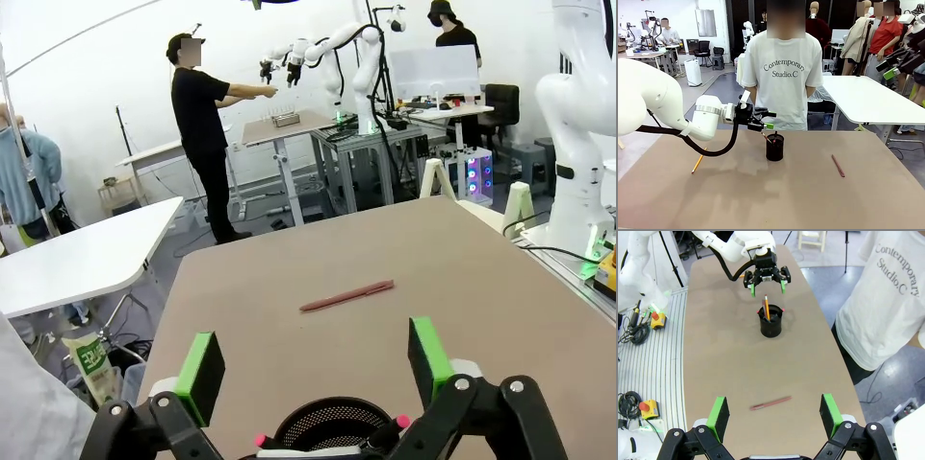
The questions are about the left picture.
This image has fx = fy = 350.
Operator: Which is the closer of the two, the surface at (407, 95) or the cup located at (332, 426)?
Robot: cup located at (332, 426)
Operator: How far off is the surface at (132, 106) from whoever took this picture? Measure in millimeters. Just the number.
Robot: 3491
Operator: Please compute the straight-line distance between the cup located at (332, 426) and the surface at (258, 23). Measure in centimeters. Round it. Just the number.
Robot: 410
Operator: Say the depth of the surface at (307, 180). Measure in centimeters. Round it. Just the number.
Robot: 388
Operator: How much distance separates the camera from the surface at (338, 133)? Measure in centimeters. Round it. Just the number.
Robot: 244
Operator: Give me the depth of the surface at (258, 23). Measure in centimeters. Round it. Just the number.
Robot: 338
